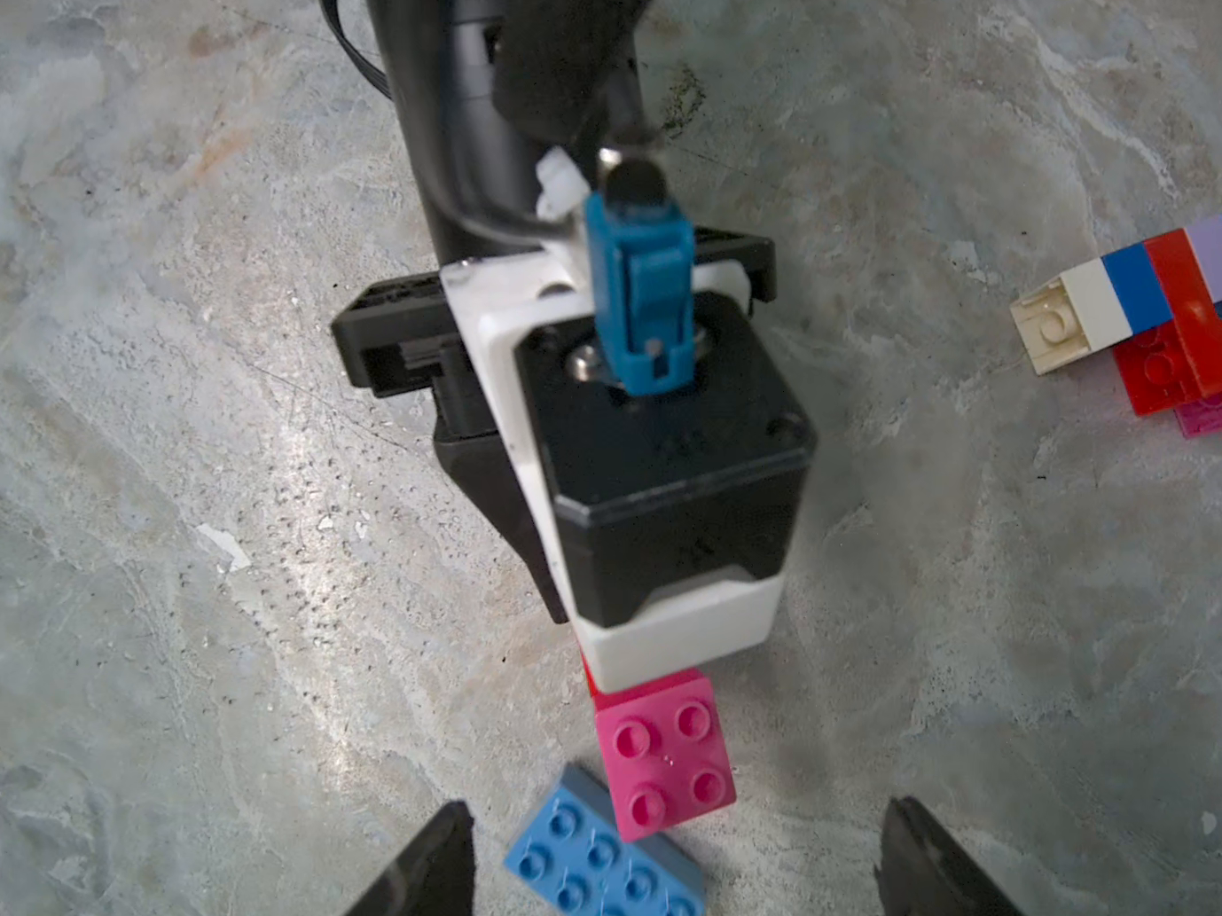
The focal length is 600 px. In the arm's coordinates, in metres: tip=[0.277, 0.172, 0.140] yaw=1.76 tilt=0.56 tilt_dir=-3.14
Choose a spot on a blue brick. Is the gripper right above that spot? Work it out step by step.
Blue brick: at (630, 890)
Where the gripper would land: (645, 726)
Error right in the picture ≈ 0.000 m
Error up in the picture ≈ -0.071 m
Picture right, in the arm's axes = (cos(yaw), sin(yaw)) = (cos(1.76), sin(1.76)) = (-0.188, 0.982)
Picture up, in the arm's axes = (-sin(yaw), cos(yaw)) = (-0.982, -0.188)
Move = error right × picture right + error up × picture up = 0.000 × (-0.188, 0.982) + (-0.071) × (-0.982, -0.188) = (0.070, 0.013) m
Target = tip + move = (0.277, 0.172) + (0.070, 0.013) = (0.347, 0.185) m
Length of the move = √(0.070² + 0.013²) = 0.071 m
Lined up (within 0.02 m)? 0.071 ≥ 0.02, so no
